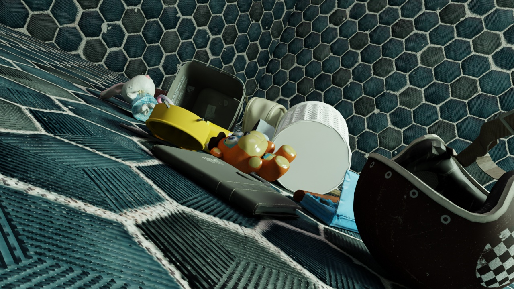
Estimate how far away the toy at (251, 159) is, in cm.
73.6
